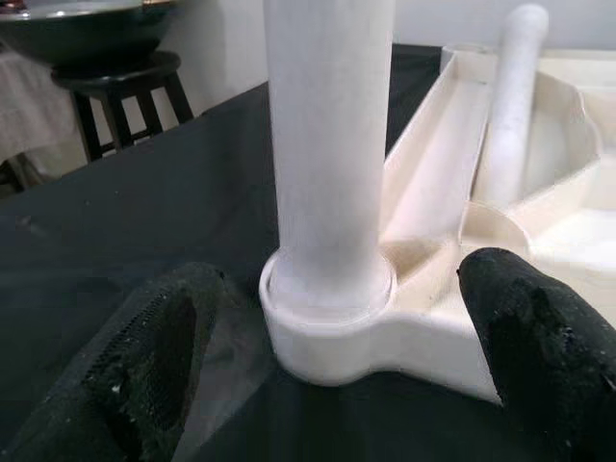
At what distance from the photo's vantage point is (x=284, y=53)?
9.4 centimetres

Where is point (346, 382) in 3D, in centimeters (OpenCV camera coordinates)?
(1.3, 5.9, 14.5)

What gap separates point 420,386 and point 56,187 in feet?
0.924

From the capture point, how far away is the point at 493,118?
26.8 centimetres

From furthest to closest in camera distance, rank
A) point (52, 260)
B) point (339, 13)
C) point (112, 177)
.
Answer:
point (112, 177), point (52, 260), point (339, 13)

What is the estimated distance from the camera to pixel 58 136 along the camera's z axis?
1.004 metres

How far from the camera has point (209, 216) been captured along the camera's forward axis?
241 millimetres

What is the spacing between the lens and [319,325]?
130 millimetres

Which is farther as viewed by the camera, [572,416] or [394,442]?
[394,442]

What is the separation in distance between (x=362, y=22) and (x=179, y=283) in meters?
0.071

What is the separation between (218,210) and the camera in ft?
0.805

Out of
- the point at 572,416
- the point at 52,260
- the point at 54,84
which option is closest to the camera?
the point at 572,416

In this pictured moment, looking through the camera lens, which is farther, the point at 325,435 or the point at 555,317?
the point at 325,435

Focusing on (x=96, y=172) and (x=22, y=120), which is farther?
(x=22, y=120)

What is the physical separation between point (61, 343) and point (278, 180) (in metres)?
0.127

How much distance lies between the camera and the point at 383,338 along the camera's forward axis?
14.0 cm

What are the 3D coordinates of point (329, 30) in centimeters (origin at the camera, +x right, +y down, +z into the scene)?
(0.4, -4.5, 8.9)

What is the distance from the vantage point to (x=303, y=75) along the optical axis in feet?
0.312

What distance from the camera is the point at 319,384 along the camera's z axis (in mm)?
147

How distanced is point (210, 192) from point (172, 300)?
197mm

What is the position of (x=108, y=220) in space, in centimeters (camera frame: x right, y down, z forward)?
(-12.7, -0.4, 24.2)

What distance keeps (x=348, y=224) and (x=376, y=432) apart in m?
0.072

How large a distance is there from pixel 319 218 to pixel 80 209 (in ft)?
0.683
